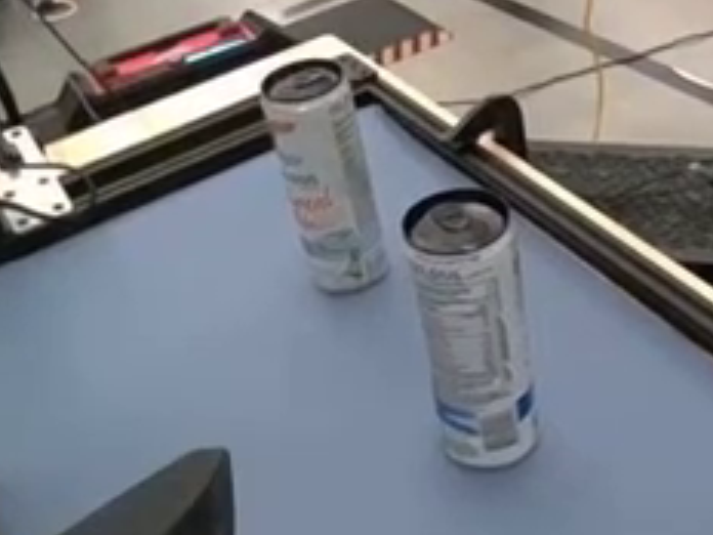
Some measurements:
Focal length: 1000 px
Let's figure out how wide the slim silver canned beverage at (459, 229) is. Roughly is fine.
about 5 centimeters
